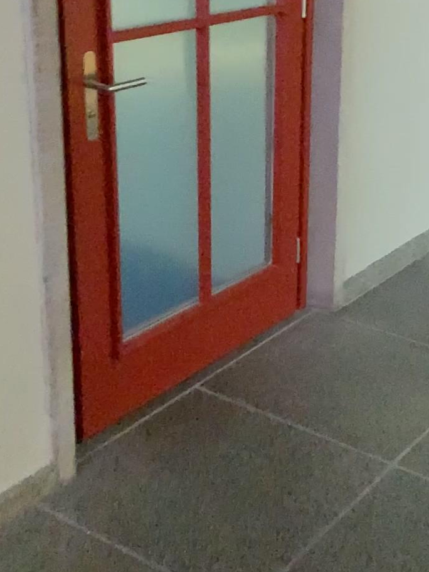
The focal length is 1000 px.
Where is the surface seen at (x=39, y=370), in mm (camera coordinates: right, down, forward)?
(-428, 205, 2545)

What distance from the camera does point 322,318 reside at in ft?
11.5

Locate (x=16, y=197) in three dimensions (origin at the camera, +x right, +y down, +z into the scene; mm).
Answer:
(-455, -207, 2325)

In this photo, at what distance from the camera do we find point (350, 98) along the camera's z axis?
340cm

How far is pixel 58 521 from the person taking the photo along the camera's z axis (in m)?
2.50

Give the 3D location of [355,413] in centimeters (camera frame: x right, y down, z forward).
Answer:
(41, 37, 295)

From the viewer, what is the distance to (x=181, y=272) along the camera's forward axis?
2.97 metres

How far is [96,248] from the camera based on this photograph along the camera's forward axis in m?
2.64

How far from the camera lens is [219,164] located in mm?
3537

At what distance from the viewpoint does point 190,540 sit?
2436 mm

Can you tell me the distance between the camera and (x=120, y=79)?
8.61 ft

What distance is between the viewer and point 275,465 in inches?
107
